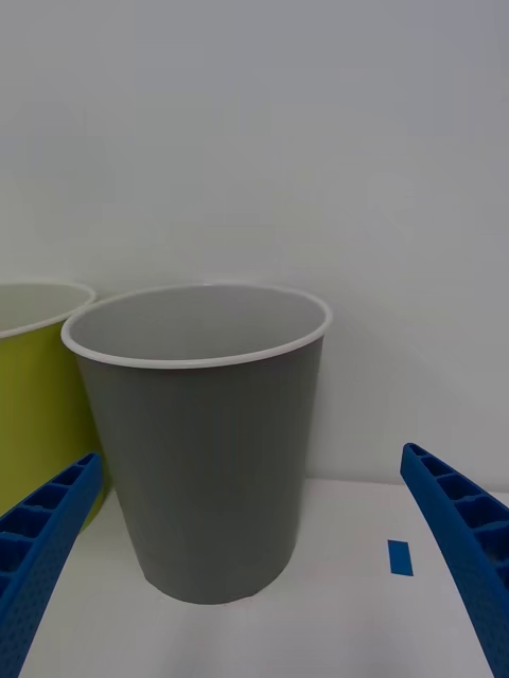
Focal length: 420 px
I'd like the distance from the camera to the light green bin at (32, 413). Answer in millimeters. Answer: 336 millimeters
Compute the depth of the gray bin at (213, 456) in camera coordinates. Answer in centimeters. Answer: 27.8 centimeters
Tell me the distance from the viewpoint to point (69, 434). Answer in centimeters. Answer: 37.6 centimeters
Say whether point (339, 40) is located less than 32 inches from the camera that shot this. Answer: yes
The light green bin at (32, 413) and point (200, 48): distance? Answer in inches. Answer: 13.6 inches
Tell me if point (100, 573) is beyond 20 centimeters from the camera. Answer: yes
